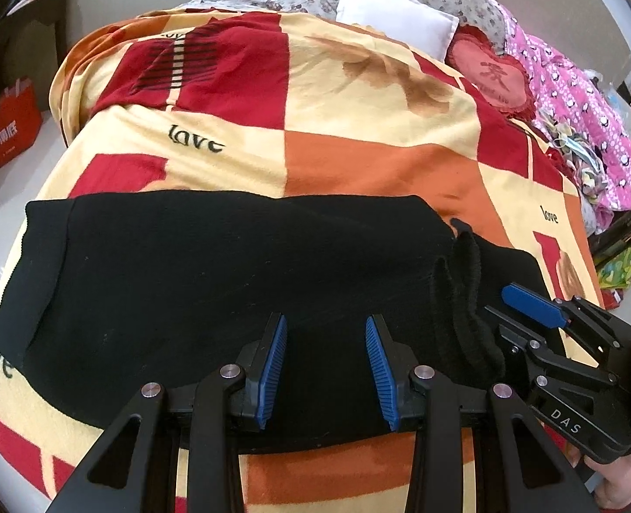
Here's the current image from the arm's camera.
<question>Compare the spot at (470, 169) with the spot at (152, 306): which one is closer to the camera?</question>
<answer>the spot at (152, 306)</answer>
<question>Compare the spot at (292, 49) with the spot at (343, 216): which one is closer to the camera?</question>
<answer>the spot at (343, 216)</answer>
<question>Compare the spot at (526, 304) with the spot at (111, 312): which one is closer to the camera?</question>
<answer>the spot at (111, 312)</answer>
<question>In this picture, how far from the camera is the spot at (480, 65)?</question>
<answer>about 0.606 meters</answer>
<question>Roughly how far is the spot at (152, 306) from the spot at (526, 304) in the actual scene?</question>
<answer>about 0.241 meters</answer>
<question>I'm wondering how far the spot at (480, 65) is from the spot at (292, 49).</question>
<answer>about 0.807 meters</answer>
